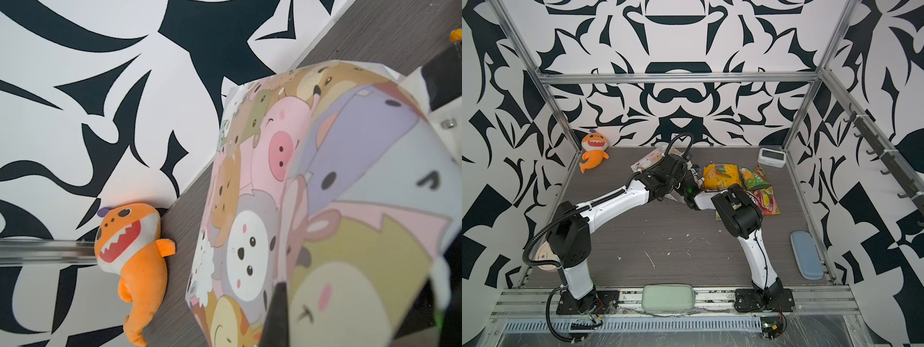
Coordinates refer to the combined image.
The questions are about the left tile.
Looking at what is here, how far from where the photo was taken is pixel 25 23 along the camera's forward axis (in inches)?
13.27

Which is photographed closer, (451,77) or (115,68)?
(451,77)

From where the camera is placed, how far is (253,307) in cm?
14.8

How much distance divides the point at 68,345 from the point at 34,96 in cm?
42.4

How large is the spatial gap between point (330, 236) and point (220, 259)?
13.8 cm

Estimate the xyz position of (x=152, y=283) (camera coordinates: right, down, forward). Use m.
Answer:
(-0.128, 0.177, 0.512)

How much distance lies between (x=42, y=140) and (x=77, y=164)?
0.061 metres

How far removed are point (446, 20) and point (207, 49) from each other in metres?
0.312

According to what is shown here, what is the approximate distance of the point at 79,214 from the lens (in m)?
0.594

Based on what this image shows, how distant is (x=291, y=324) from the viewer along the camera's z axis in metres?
0.071

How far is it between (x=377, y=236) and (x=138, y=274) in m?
0.515

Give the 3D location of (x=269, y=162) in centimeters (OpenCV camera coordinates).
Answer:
(2.6, -0.7, 16.5)

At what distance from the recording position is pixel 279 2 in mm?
352

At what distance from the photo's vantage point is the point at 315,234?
2.80 inches

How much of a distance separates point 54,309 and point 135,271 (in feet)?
0.650

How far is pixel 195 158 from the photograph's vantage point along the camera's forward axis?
546 mm

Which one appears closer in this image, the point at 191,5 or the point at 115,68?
the point at 191,5

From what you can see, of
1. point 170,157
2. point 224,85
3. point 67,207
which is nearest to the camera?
point 224,85

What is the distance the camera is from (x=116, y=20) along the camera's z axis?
1.134ft

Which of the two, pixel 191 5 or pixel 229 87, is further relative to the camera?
pixel 229 87

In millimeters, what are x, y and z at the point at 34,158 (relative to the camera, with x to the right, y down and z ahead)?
(-289, -26, 474)

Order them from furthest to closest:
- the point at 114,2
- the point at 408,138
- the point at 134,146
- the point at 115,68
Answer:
the point at 134,146 → the point at 115,68 → the point at 114,2 → the point at 408,138

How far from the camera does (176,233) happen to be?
55.2 centimetres
